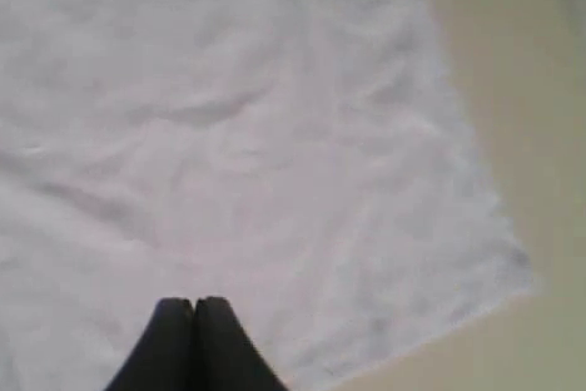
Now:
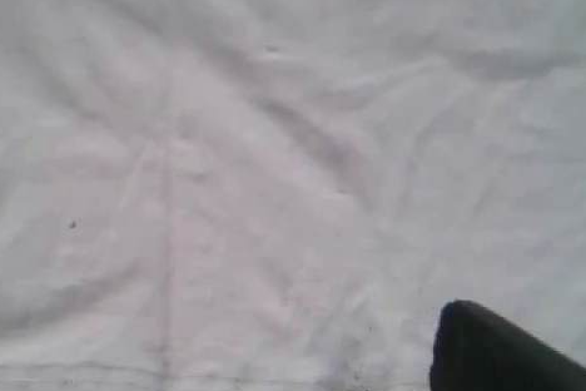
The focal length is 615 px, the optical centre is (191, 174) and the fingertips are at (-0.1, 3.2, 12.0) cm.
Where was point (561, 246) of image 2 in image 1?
[310, 232]
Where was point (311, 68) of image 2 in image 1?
[67, 151]
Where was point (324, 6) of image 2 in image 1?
[61, 104]
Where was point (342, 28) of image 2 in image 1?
[80, 116]
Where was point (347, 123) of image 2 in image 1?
[112, 185]
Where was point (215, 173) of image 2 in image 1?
[19, 256]
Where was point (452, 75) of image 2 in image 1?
[176, 129]
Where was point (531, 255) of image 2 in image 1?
[291, 244]
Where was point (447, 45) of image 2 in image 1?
[161, 109]
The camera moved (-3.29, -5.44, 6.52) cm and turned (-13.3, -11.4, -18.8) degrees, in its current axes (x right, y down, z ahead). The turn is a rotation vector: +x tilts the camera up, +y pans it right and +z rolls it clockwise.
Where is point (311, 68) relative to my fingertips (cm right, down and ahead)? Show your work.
Match in image 1: (67, 151)
Lens distortion: small
Corrected for the turn = (67, 151) rotated by (13.3, 11.4, 18.8) degrees = (225, -12)
Disparity in x = 225 − 311 = -86 px
Pixels from centre = 225 − 191 = 34 px
Depth = (focal length × move right − pixels from centre × move ahead) / disparity = (615 × (-3.29) − 34 × 6.52) / (-86) = (-2023.35 − 221.68) / (-86) = -2245.03 / (-86) = 26.1 cm
Right of the camera = (x − centre x) × depth / focal length = (311 − 191) × 26.1 / 615 = 5.1 cm
Down from the camera = (y − centre y) × depth / focal length = (68 − 174) × 26.1 / 615 = -4.5 cm
From the fingertips = (right, down, depth) − fingertips = (5.1, -4.5, 26.1) − (-0.1, 3.2, 12.0) = (5.2, -7.7, 14.1) cm
Between the fingers? no
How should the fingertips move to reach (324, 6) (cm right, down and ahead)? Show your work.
Match in image 1: (61, 104)
Lens distortion: small
Corrected for the turn = (61, 104) rotated by (13.3, 11.4, 18.8) degrees = (234, -63)
Disparity in x = 234 − 324 = -90 px
Pixels from centre = 234 − 191 = 43 px
Depth = (focal length × move right − pixels from centre × move ahead) / disparity = (615 × (-3.29) − 43 × 6.52) / (-90) = (-2023.35 − 280.36) / (-90) = -2303.71 / (-90) = 25.6 cm
Right of the camera = (x − centre x) × depth / focal length = (324 − 191) × 25.6 / 615 = 5.5 cm
Down from the camera = (y − centre y) × depth / focal length = (6 − 174) × 25.6 / 615 = -7.0 cm
From the fingertips = (right, down, depth) − fingertips = (5.5, -7.0, 25.6) − (-0.1, 3.2, 12.0) = (5.6, -10.2, 13.6) cm
Between the fingers? no
